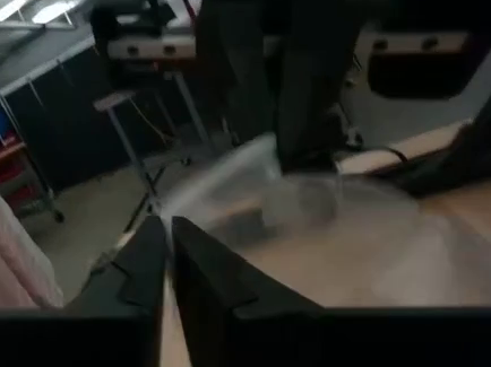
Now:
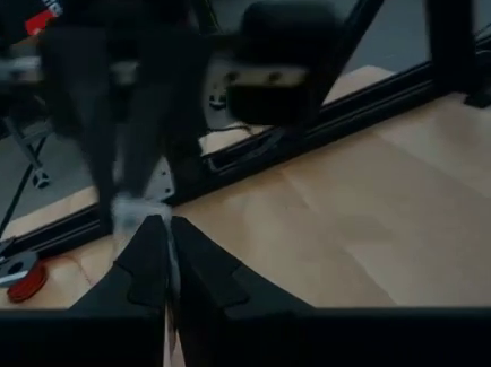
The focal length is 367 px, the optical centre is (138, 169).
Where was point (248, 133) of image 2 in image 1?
[399, 158]
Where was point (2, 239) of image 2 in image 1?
[117, 247]
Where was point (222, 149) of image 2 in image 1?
[362, 172]
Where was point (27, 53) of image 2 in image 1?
moved
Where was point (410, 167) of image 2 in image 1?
out of view
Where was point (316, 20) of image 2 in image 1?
moved
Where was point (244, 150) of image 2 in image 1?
[392, 174]
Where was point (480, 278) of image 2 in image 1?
out of view
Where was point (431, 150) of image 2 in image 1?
out of view
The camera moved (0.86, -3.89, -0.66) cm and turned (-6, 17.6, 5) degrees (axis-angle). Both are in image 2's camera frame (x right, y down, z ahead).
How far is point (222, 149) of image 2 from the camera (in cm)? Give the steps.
Match in image 1: (362, 172)
Lens distortion: small
With the camera's turn undone = (362, 172) rotated by (6, -17.6, -5) degrees = (227, 122)
Shift in y = 122 − 149 = -27 px
Pixels from centre = 122 − 169 = -47 px
Depth = (focal length × move down − pixels from centre × move ahead) ÷ shift = (367 × (-3.89) − (-47) × (-0.66)) ÷ (-27) = (-1427.63 − 31.02) ÷ (-27) = -1458.65 ÷ (-27) = 54.0 cm
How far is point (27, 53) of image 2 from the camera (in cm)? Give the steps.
Match in image 1: it moved, so can't triangulate
Estimated depth ≈ 17.8 cm
